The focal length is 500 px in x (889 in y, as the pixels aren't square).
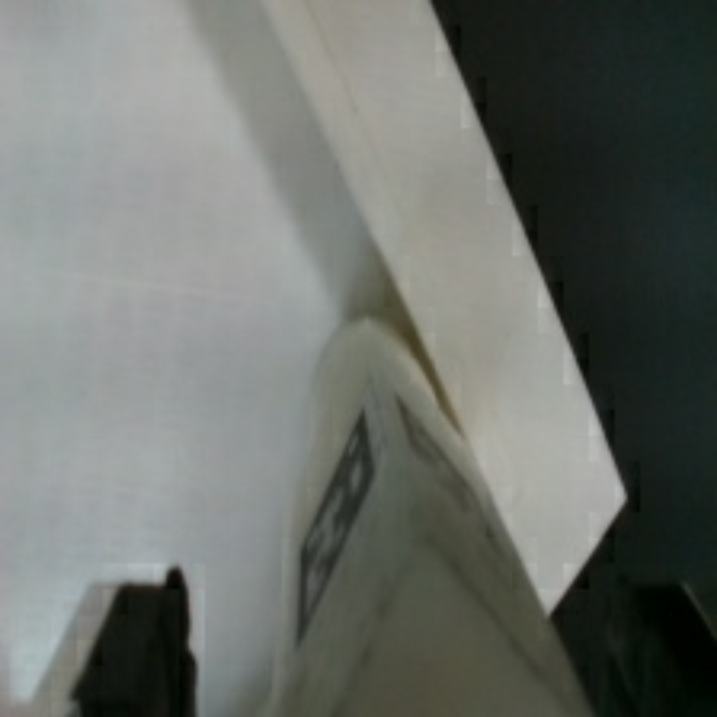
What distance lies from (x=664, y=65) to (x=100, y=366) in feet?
0.55

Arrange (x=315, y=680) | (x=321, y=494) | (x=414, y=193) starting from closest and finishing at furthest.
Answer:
(x=315, y=680) < (x=321, y=494) < (x=414, y=193)

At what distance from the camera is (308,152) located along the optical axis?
0.458 ft

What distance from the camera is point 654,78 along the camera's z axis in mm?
147

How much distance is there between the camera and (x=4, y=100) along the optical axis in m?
0.13

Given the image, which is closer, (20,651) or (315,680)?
(315,680)

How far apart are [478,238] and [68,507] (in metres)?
0.12

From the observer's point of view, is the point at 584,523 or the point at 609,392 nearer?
the point at 584,523

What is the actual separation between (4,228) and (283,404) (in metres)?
0.08

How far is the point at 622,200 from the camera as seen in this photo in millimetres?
151

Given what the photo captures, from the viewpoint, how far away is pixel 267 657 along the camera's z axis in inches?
6.16

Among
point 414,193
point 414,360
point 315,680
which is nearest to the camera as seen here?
point 315,680

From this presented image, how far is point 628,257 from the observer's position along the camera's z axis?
15.3cm

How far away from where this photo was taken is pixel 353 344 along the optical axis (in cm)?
12.8

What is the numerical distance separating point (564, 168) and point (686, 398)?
2.35 inches

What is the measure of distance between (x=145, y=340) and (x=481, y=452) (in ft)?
0.31

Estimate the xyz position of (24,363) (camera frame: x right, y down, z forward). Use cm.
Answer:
(-9.3, 0.2, 13.9)

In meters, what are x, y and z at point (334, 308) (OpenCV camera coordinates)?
(-0.008, -0.007, 0.145)

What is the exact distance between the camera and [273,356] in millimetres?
146

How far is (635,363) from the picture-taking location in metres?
0.16

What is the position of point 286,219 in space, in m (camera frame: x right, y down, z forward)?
(-0.022, -0.021, 0.141)

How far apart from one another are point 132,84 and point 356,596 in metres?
0.11

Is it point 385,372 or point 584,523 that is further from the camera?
point 584,523
